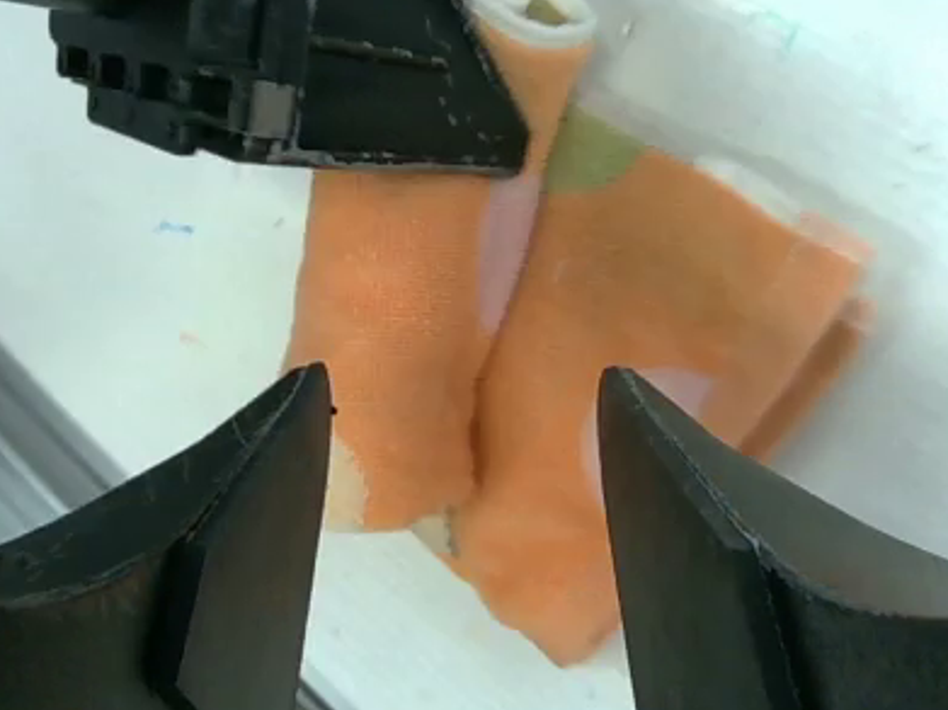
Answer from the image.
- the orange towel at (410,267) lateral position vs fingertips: 1.2 cm to the left
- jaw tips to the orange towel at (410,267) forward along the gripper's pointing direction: 6.0 cm
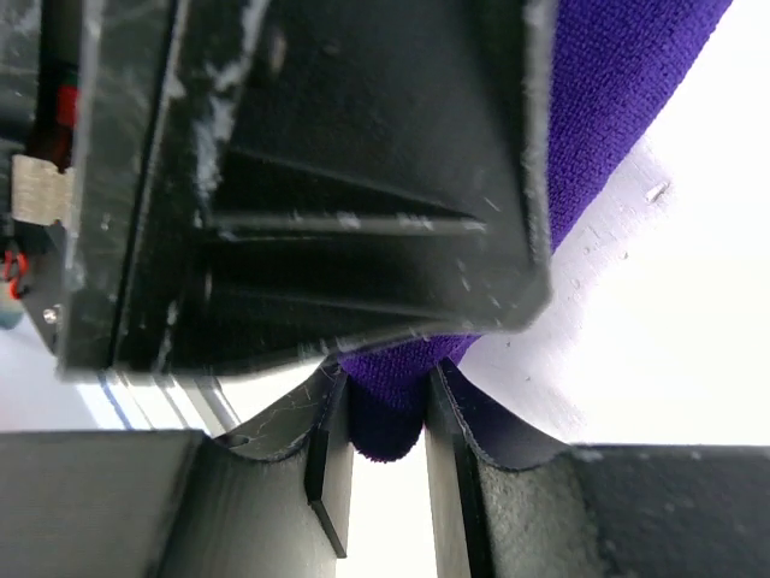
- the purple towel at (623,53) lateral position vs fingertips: 5.1 cm to the right
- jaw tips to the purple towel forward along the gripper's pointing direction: 2.4 cm
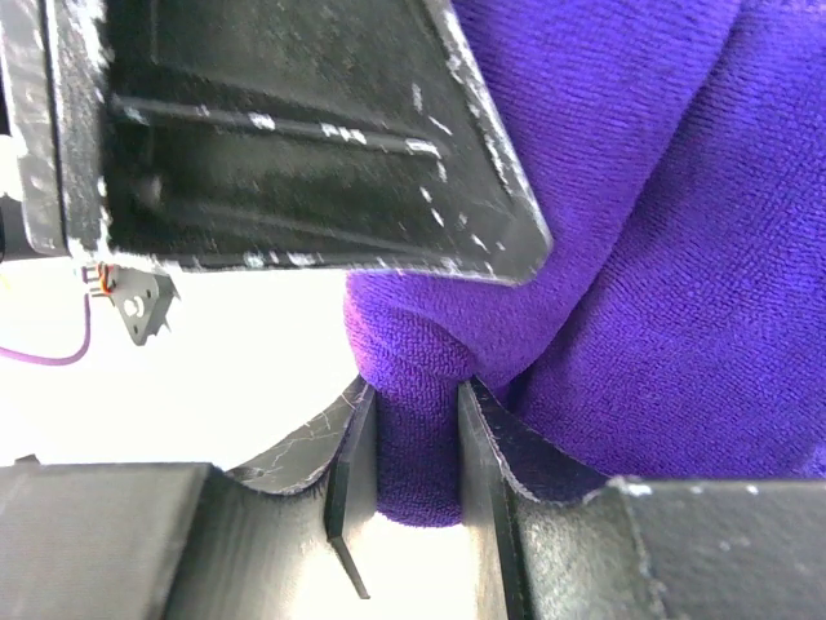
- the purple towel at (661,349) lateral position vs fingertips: 5.9 cm to the right
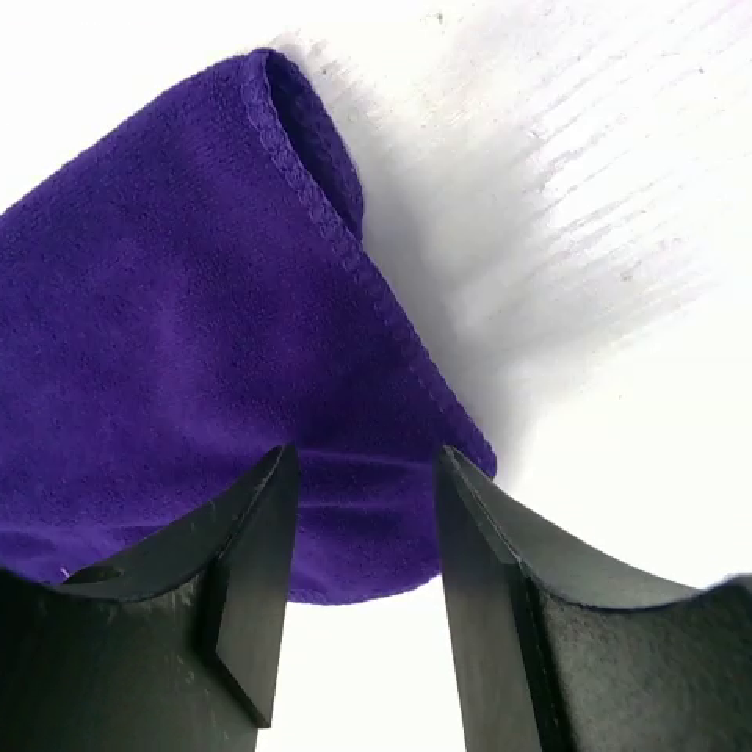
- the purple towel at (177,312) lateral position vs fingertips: 4.6 cm to the left
